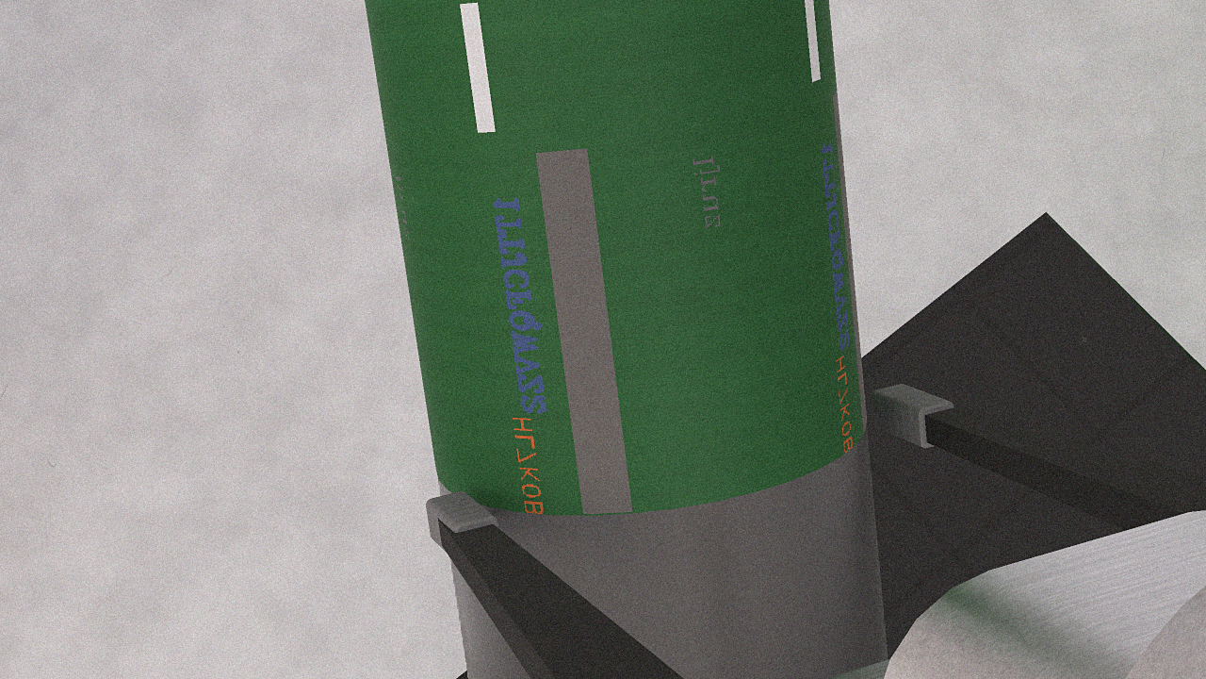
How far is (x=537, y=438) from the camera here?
0.33 meters

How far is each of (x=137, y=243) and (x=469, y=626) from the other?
1.04m

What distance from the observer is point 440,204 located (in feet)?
1.07

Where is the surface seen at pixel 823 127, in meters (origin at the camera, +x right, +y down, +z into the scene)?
(0.041, -0.039, 0.332)

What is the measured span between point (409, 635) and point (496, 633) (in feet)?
2.96

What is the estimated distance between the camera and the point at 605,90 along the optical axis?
0.31 meters

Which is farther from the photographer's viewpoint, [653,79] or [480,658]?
[480,658]

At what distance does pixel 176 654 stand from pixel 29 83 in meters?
0.47

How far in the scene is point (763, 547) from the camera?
0.33m

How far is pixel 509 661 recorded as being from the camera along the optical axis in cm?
34.7

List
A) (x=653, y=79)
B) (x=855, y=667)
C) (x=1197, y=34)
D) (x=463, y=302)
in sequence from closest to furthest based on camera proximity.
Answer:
1. (x=653, y=79)
2. (x=463, y=302)
3. (x=855, y=667)
4. (x=1197, y=34)

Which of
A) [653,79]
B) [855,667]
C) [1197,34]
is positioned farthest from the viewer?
[1197,34]

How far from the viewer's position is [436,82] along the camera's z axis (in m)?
0.32

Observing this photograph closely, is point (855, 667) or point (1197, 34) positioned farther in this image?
point (1197, 34)

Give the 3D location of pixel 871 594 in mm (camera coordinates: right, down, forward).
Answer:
(53, 51, 356)

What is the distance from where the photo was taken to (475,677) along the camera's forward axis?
362 mm

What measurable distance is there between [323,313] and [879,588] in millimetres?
995

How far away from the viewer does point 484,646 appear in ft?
1.16

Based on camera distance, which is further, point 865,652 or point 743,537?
point 865,652

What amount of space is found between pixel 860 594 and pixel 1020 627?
0.14 metres

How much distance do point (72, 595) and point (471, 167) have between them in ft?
3.31

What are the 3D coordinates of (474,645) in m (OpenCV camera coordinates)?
(-0.026, 0.061, 0.358)

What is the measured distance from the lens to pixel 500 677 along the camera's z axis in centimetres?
35.1
